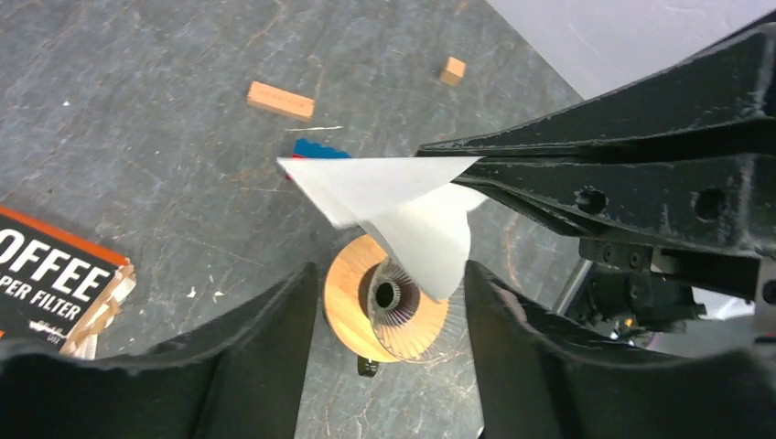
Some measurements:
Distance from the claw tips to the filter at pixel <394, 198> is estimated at 1.1in.
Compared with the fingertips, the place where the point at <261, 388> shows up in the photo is lower.
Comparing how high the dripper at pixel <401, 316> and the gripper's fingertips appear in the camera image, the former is lower.
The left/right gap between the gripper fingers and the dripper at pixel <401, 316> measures 0.4in right.
